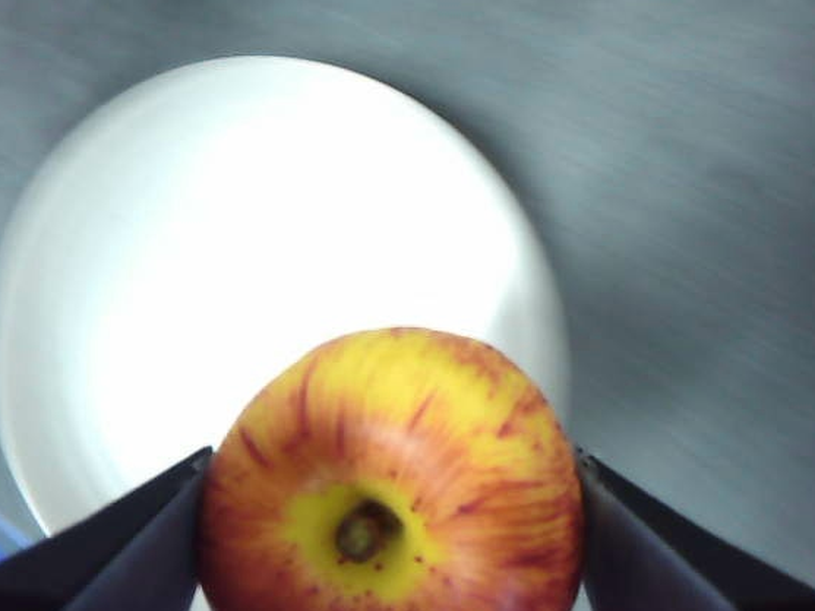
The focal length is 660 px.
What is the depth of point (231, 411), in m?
0.253
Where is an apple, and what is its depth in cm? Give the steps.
Pixel: (392, 488)
Opposite edges: (202, 507), (581, 509)
Size in pixels = √((581 - 202)² + (509 - 507)²) = 379 px
Actual size ≈ 6.4 cm
Depth = focal length × actual size / size in pixels = 660 × 6.4 / 379 = 11.1 cm
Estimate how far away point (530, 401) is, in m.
0.112
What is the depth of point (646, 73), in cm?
23.6
